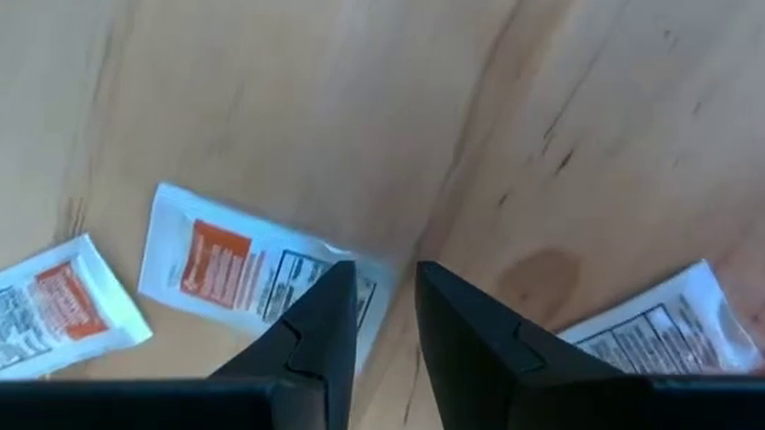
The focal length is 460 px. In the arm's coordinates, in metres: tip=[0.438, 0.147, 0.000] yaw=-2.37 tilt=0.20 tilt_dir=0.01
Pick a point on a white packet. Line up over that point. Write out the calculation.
White packet: pixel (37, 318)
Where the gripper would land: (393, 260)
Error right in the image ≈ -0.107 m
Error up in the image ≈ -0.024 m
Image right, in the arm's axes = (cos(yaw), sin(yaw)) = (cos(-2.37), sin(-2.37)) = (-0.717, -0.697)
Image up, in the arm's axes = (-sin(yaw), cos(yaw)) = (0.697, -0.717)
Move = error right · image right + error up · image up = -0.107 · (-0.717, -0.697) + (-0.024) · (0.697, -0.717) = (0.060, 0.092) m
Target = tip + move = (0.438, 0.147) + (0.060, 0.092) = (0.498, 0.239) m
Length of the move = √(0.060² + 0.092²) = 0.110 m
Already lined up (within 0.02 m)? 0.110 ≥ 0.02, so no
